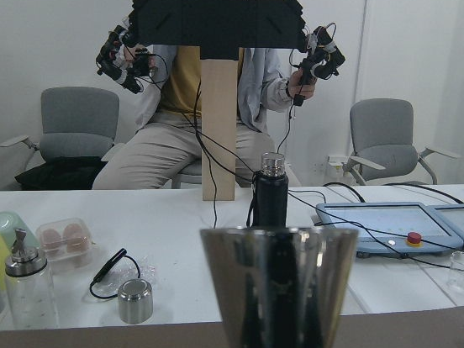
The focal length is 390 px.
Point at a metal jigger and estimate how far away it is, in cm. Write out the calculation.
Pixel: (280, 277)
Endpoints: (216, 292), (344, 292)
Size in pixels = 344 − 216 = 128 px
Real size ≈ 4.6 cm
Depth = focal length × real size / size in pixels = 390 × 4.6 / 128 = 14.0 cm
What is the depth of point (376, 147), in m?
2.089
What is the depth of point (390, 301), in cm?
73.1
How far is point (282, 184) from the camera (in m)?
0.803
